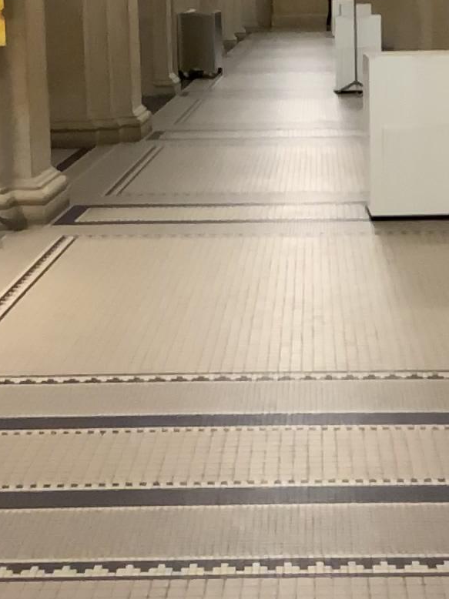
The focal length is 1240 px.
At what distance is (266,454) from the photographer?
3.89 m

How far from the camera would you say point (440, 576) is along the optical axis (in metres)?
3.10

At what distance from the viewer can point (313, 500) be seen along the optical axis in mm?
3549

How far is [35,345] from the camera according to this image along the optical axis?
16.4 feet

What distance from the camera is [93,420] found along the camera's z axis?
4212mm
